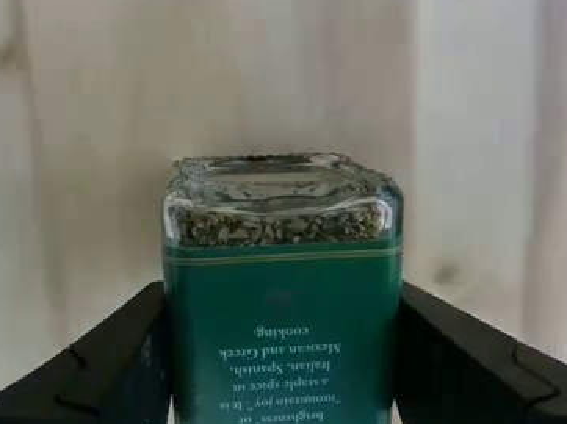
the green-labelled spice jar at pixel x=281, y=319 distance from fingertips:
2.4 cm
